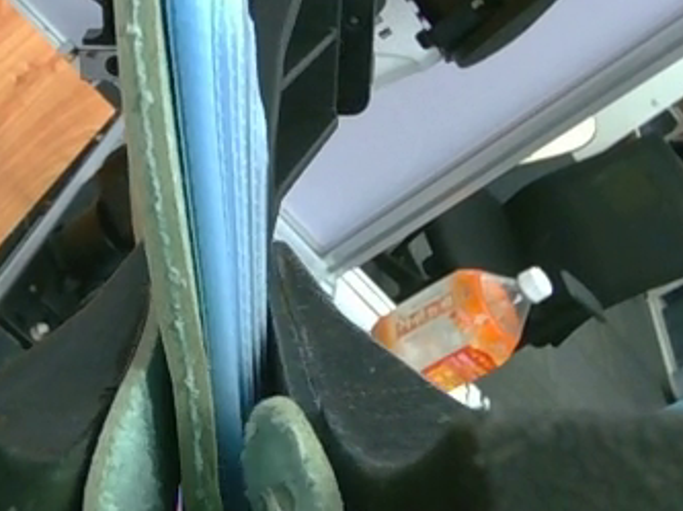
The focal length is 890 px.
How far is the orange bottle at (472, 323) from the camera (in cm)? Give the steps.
Physical size: about 9.7 cm
Edge pixels: (443, 280), (499, 364)
Apparent size = sqrt((499 - 443)^2 + (364 - 280)^2) = 101 px
Distance from the camera = focal length * physical size / apparent size = 890 * 9.7 / 101 = 85.5 cm
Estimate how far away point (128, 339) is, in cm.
9.4
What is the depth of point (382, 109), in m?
0.922
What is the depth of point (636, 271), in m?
2.455
